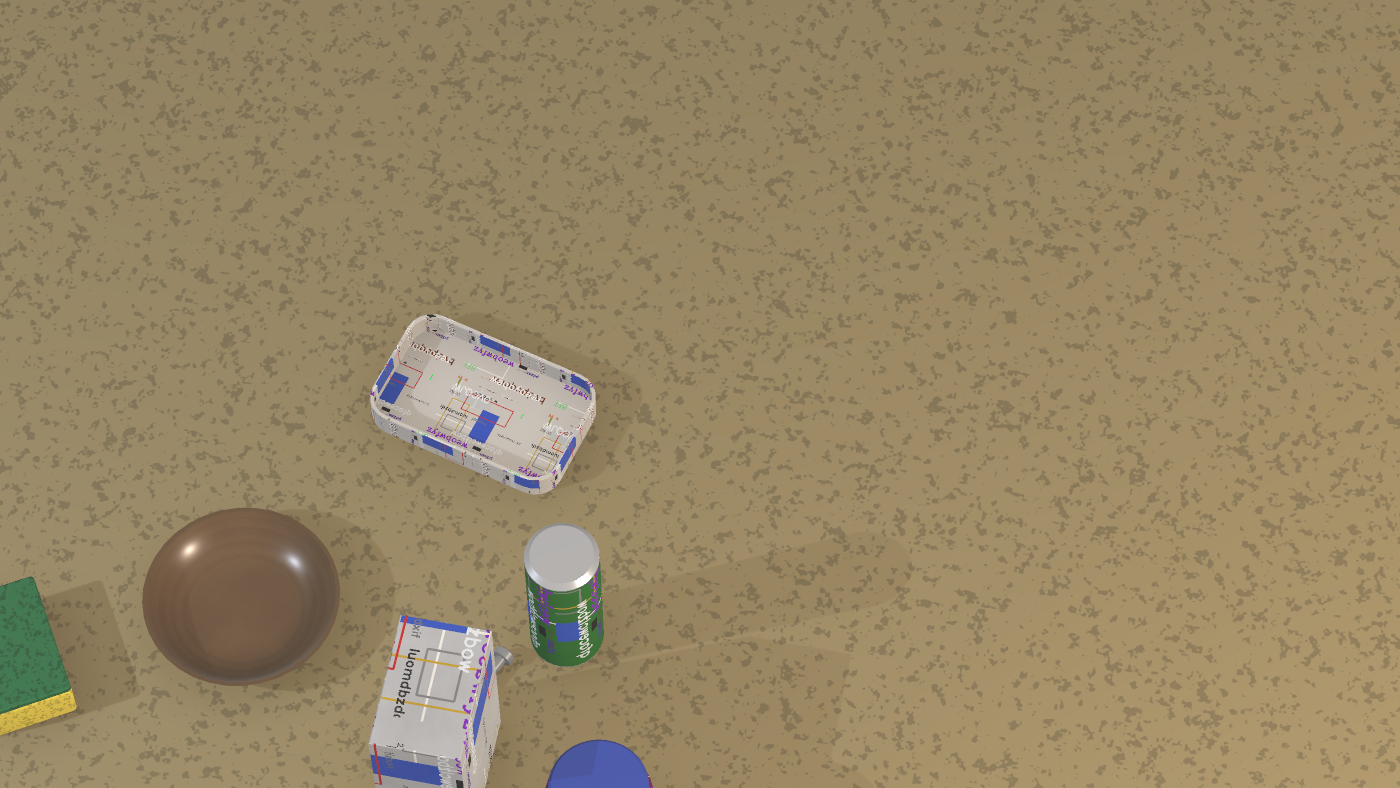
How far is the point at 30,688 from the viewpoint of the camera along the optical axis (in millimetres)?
3277

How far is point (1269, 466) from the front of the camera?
3.40 metres

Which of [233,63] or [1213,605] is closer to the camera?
[1213,605]

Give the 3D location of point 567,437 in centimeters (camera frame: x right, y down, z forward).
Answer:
(-9.8, 3.2, 341.1)

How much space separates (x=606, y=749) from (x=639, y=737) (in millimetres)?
114

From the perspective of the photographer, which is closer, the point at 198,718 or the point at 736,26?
the point at 198,718

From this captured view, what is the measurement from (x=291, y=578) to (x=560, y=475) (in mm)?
211

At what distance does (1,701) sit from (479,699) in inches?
14.08

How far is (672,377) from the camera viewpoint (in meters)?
3.44

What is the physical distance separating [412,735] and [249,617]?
10.01 inches

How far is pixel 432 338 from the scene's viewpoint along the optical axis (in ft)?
11.32

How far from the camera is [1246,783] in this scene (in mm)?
3282

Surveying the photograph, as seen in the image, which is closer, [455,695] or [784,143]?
[455,695]

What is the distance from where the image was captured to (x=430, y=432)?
11.199 ft

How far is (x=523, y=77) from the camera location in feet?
11.69

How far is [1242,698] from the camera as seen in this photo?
10.869 ft

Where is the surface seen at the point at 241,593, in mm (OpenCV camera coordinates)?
(-332, 145, 3351)
